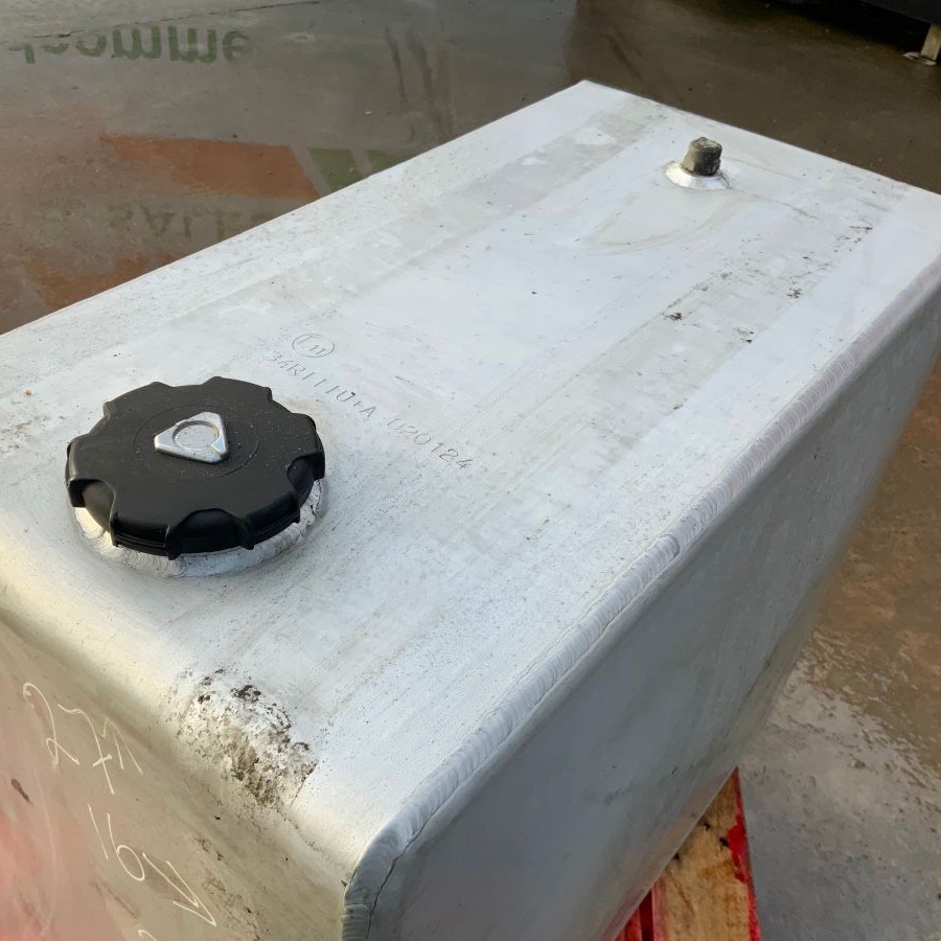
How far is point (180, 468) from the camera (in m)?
0.41
